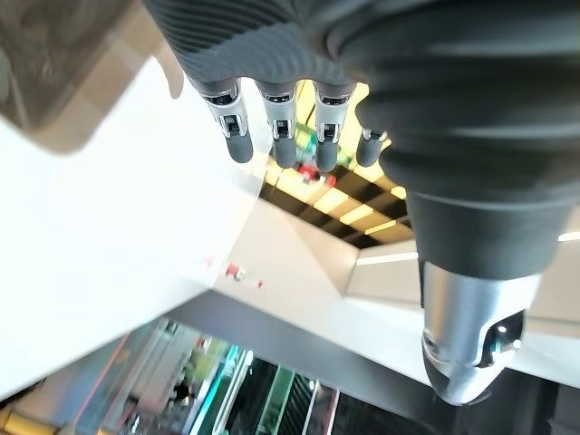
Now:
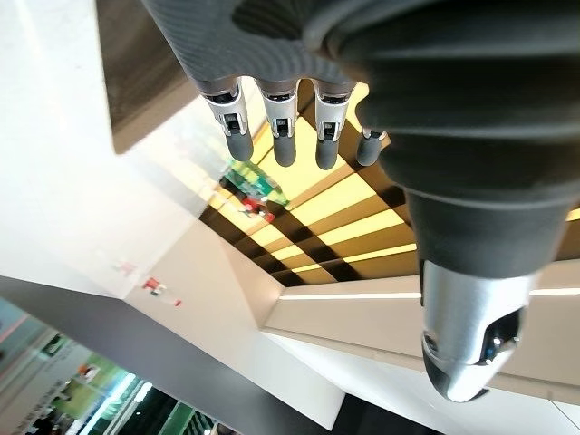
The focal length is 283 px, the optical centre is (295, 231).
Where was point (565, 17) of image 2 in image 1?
on the gripper
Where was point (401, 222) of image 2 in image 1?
hidden
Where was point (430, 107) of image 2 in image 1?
on the gripper
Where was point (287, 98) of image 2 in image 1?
on the gripper
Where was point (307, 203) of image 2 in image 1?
hidden
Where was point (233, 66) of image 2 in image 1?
on the gripper
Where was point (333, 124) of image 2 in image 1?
on the gripper
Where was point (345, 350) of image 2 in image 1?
hidden
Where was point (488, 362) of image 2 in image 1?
on the gripper
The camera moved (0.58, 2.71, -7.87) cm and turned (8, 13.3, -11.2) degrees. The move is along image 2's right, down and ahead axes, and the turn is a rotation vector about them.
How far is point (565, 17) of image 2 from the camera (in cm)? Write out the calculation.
Same point in image 1: it moves with the camera, so can't triangulate
Estimated depth ≈ 3.9 cm
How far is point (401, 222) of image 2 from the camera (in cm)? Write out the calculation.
Same point in image 1: hidden, so can't triangulate
Estimated depth ≈ 80.4 cm
